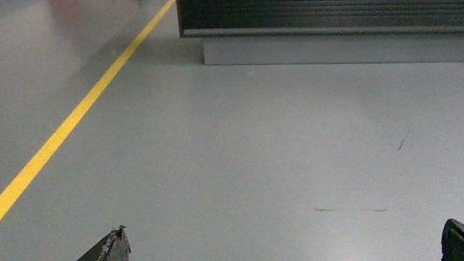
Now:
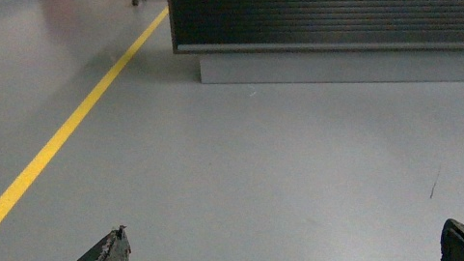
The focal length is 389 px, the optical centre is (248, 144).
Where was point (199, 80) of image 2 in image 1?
[202, 62]
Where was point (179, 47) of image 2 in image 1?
[185, 32]
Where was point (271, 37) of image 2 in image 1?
[267, 22]
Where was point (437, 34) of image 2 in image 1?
[414, 19]
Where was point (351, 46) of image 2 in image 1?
[338, 30]
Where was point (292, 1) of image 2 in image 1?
out of view
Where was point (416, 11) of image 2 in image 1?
out of view
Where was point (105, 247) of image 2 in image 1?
on the gripper
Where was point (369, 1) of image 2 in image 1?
out of view
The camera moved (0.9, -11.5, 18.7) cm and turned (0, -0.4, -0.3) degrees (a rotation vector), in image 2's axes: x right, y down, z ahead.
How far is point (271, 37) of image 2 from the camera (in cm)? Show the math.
Match in image 1: (267, 22)
Lens distortion: small
Without the rotation = (267, 22) rotated by (0, 0.4, 0.3) degrees = (270, 22)
Disparity in y = 22 − 37 = -15 px
Pixels from centre = 22 − 144 = -122 px
Depth = (focal length × move down − pixels from centre × move ahead) ÷ disparity = (389 × (-11.5) − (-122) × 18.7) ÷ (-15) = (-4473.5 − (-2281.4)) ÷ (-15) = -2192.1 ÷ (-15) = 146.1 cm
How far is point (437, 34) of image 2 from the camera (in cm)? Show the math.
Match in image 1: (414, 19)
Lens distortion: small
Without the rotation = (414, 19) rotated by (0, 0.4, 0.3) degrees = (418, 20)
Disparity in x = 418 − 437 = -19 px
Pixels from centre = 418 − 248 = 170 px
Depth = (focal length × move right − pixels from centre × move ahead) ÷ disparity = (389 × 0.9 − 170 × 18.7) ÷ (-19) = (350.1 − 3179) ÷ (-19) = -2828.9 ÷ (-19) = 148.9 cm
